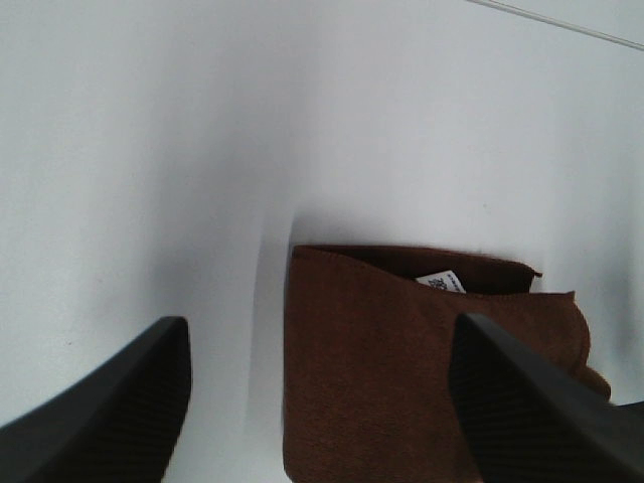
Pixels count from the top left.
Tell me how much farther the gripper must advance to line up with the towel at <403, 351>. 10.3 cm.
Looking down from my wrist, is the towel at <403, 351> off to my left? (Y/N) N.
